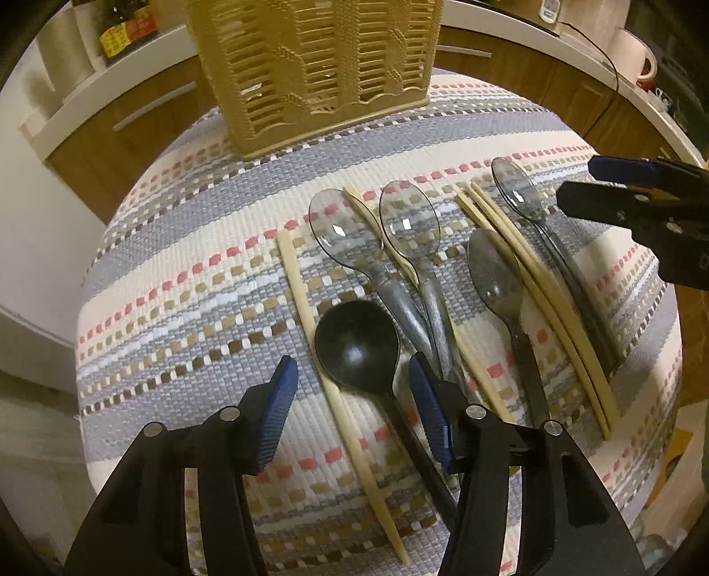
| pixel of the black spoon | column 358, row 350 |
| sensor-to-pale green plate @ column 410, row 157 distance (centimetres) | pale green plate not visible |
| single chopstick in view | yes |
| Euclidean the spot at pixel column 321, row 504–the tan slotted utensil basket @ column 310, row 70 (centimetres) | 25 |
